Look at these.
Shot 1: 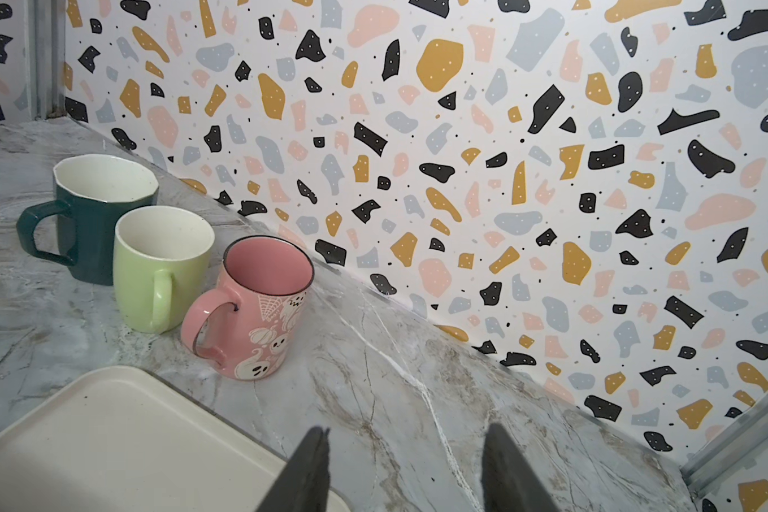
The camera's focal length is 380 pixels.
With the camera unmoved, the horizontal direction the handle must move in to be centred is right.
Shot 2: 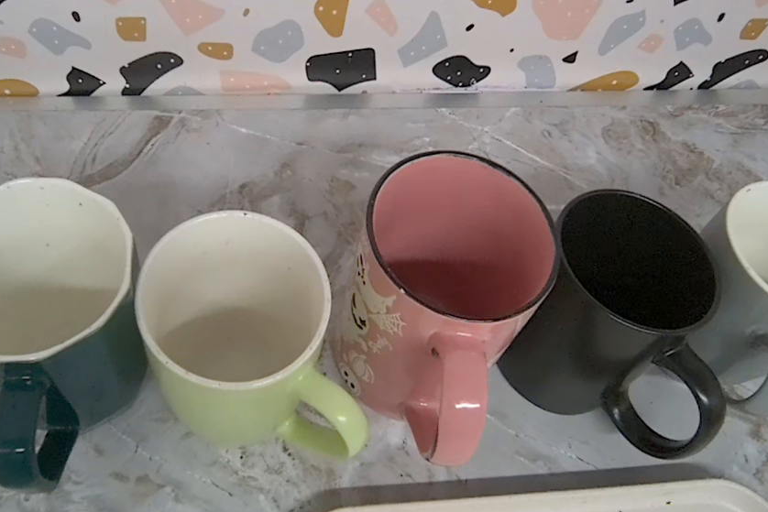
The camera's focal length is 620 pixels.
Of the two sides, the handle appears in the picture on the right.
